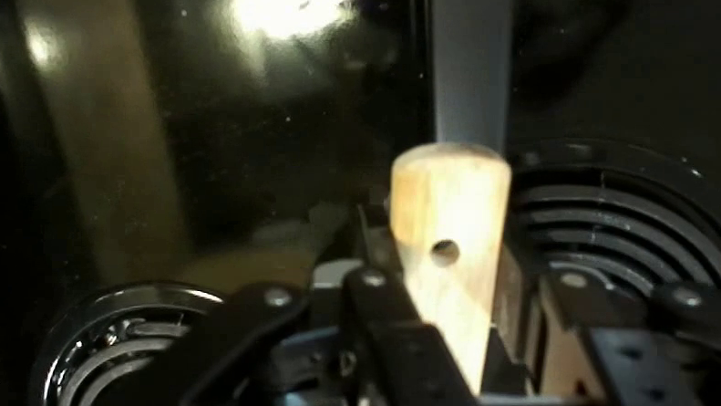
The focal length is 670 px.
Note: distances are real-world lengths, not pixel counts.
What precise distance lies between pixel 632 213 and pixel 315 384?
10.77 inches

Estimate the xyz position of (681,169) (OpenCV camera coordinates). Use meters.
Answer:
(0.162, -0.017, 0.350)

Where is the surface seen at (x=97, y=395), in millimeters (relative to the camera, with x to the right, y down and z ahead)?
(-162, 119, 406)

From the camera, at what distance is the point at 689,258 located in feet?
1.161

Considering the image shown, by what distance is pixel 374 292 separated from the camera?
124 mm

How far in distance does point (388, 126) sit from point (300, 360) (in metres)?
0.246

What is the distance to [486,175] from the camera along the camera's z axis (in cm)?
16.0

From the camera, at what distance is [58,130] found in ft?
1.193

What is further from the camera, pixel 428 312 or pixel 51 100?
pixel 51 100

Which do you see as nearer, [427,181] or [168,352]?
[168,352]

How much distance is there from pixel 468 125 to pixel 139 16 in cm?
19.8

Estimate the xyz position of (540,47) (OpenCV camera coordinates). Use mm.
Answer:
(89, -78, 339)

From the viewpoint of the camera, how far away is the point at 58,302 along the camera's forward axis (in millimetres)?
394

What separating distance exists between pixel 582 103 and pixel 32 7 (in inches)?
11.50

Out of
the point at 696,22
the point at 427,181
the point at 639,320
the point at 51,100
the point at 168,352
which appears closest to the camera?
the point at 168,352

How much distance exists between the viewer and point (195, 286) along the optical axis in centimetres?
38.7

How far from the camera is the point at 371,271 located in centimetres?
13.2

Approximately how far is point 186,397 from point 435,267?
83 mm

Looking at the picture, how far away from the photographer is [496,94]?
239 mm

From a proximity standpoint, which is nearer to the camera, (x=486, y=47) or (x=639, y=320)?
(x=639, y=320)

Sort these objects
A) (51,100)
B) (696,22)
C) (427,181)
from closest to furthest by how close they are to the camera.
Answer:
(427,181)
(696,22)
(51,100)

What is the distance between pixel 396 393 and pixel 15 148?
34.7cm

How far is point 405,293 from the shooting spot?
12.5 cm
